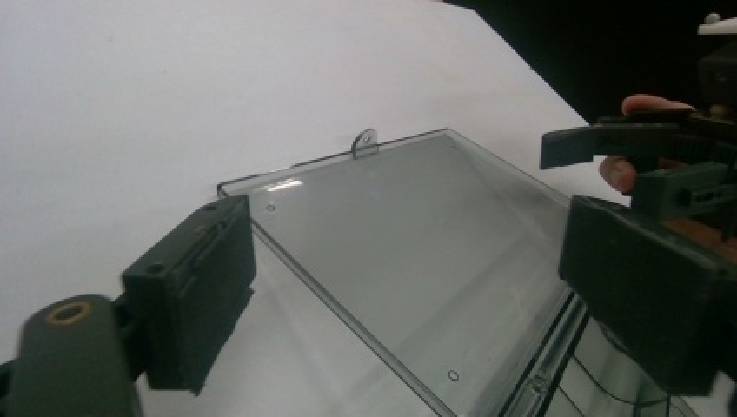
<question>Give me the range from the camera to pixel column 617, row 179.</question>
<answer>24.4 cm</answer>
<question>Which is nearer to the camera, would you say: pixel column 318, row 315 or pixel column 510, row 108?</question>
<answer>pixel column 318, row 315</answer>
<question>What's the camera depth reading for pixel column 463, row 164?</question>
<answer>26.5 cm</answer>
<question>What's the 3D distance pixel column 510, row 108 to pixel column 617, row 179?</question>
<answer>16.4 cm</answer>
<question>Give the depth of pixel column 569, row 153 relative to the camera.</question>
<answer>25.6 cm</answer>
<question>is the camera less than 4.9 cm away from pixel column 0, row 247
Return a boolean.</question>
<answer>false</answer>
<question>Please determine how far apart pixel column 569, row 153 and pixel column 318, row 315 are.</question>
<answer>20.8 cm</answer>
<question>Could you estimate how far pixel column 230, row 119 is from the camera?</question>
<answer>18.0 cm</answer>
